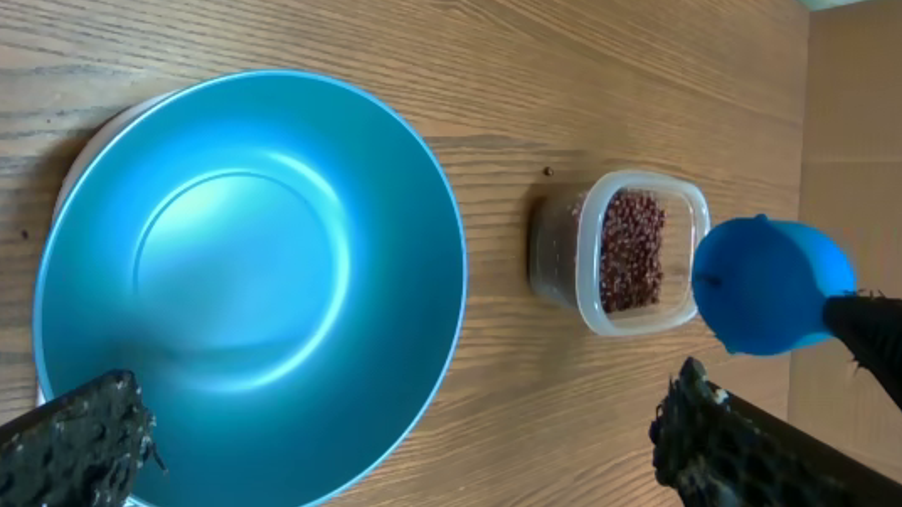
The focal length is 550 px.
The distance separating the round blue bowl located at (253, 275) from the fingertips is 7 inches.
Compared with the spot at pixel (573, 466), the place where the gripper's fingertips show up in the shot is higher.
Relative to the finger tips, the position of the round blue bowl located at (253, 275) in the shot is higher.
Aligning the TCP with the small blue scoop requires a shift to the right.
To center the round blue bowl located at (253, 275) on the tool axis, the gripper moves 3 inches to the left and 3 inches down.
